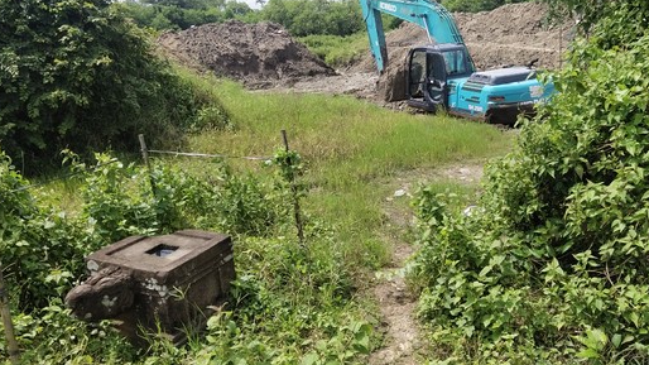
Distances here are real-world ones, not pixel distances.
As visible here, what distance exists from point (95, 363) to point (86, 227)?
1.44 metres

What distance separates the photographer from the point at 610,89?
13.2 feet

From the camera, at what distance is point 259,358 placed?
8.77 feet

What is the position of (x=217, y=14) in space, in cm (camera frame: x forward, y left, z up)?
(4863, 952, 1502)

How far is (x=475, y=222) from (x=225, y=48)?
18.5m

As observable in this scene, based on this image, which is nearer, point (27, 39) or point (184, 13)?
point (27, 39)

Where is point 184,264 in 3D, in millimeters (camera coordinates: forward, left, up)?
(3863, 975, -573)

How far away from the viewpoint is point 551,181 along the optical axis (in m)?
4.34

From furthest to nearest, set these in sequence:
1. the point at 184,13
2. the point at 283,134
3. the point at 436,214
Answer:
1. the point at 184,13
2. the point at 283,134
3. the point at 436,214

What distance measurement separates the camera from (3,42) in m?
8.51

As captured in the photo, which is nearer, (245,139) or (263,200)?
(263,200)

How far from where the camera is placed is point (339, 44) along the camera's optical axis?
98.5 feet

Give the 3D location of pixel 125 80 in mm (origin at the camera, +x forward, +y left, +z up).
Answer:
(9249, 3344, 1726)

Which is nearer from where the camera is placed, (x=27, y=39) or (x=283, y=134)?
(x=283, y=134)

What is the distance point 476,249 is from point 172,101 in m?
7.78

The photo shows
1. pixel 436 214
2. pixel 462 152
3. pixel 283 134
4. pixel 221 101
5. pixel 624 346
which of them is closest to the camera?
pixel 624 346

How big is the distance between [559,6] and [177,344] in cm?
573

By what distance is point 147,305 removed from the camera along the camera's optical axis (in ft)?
12.7

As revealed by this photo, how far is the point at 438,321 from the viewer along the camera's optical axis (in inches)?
158

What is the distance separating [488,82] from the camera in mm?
10167

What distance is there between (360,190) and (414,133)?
8.76 feet

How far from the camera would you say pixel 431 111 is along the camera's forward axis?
11.9m

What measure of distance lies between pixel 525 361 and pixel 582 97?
2.08 m
